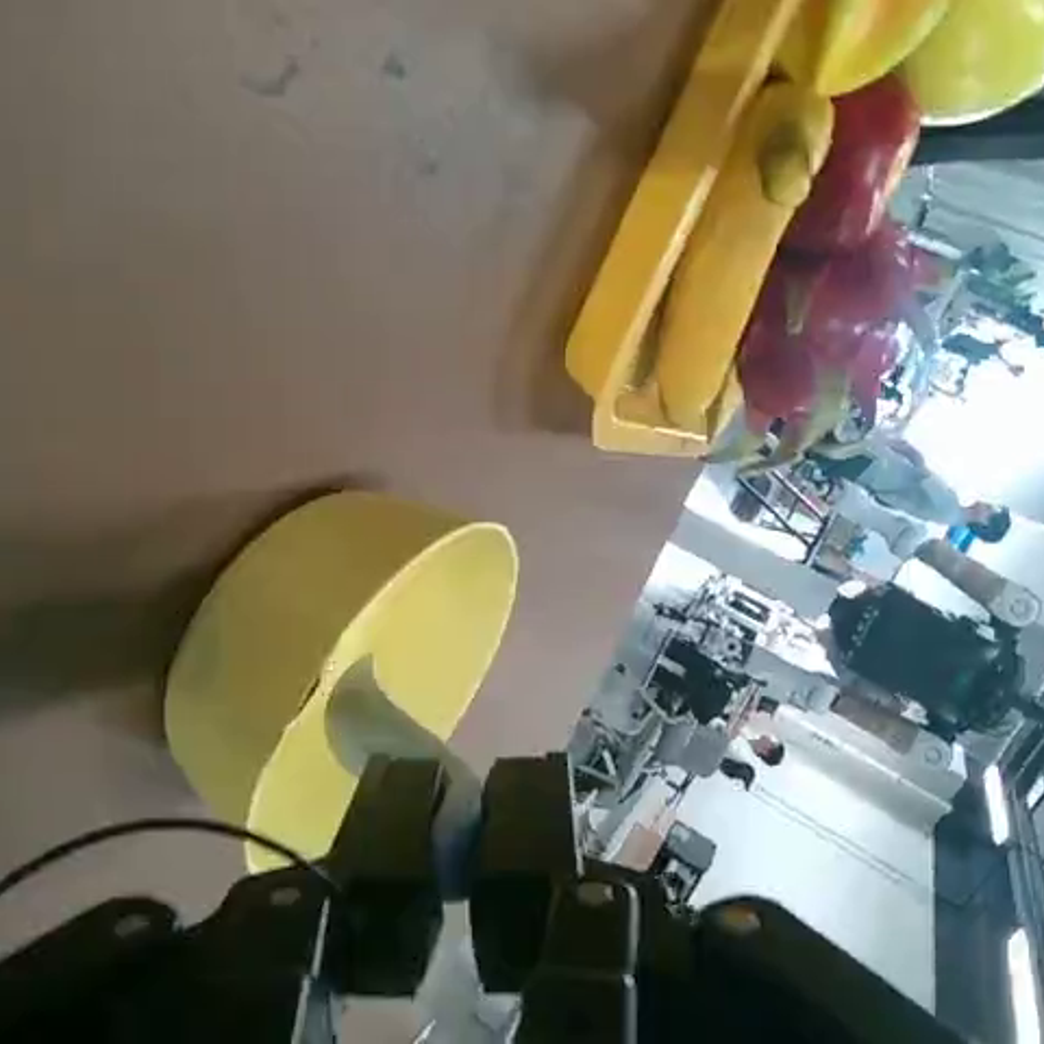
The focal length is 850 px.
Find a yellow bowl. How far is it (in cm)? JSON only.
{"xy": [251, 664], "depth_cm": 20.4}
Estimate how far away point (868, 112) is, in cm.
34.5
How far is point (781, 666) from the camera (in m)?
2.251
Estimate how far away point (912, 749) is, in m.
2.170
